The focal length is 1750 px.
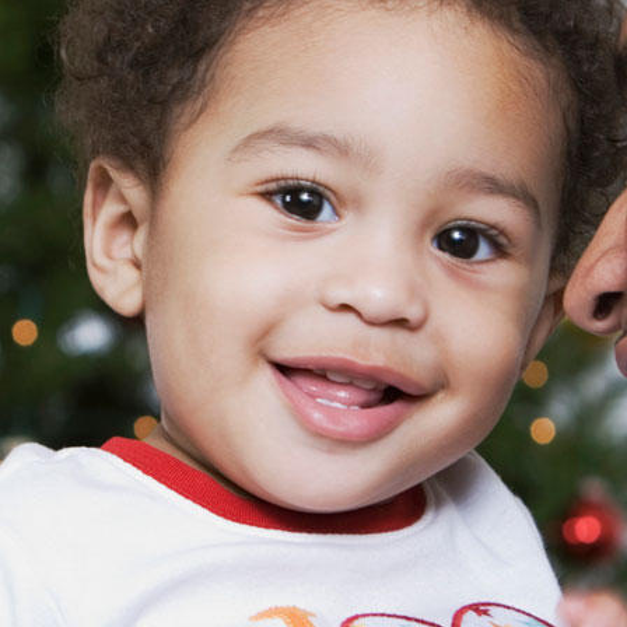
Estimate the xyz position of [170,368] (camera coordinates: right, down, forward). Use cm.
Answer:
(-11, 4, 130)

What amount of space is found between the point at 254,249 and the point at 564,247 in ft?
1.14

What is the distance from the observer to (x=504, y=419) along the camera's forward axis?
117 inches

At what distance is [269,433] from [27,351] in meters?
1.66

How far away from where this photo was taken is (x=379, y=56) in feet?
4.15

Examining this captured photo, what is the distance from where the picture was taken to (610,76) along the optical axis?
4.70 feet

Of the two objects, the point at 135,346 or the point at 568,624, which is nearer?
the point at 568,624

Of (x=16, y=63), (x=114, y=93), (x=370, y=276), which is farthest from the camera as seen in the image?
(x=16, y=63)

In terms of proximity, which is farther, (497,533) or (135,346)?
(135,346)

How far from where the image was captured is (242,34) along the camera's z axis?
1.35 metres

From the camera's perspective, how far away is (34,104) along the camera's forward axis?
289 cm

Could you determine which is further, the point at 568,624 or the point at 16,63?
the point at 16,63

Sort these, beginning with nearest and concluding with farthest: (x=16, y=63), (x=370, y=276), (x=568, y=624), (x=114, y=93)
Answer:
(x=568, y=624), (x=370, y=276), (x=114, y=93), (x=16, y=63)

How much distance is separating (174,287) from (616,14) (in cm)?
49

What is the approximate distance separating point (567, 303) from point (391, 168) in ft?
0.57

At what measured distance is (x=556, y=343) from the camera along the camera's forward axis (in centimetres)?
305

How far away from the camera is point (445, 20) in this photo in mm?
1300

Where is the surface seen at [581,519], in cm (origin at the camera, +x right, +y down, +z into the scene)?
(46, 36, 299)

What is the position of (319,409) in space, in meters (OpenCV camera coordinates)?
(0.00, 0.07, 1.25)

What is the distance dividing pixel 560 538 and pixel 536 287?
172 cm

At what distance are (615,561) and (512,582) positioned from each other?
5.92 ft

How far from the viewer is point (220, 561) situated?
1.20m

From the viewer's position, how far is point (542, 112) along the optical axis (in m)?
1.34
